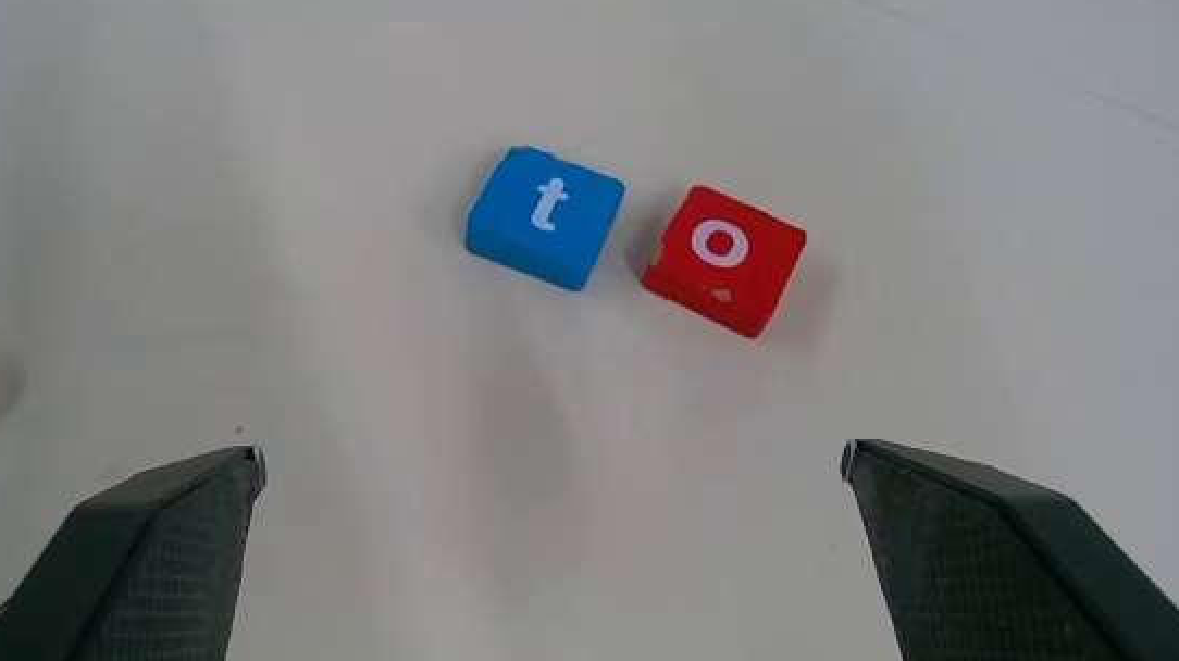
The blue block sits 219 millimetres from the camera.
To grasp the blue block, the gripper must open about 33 millimetres.
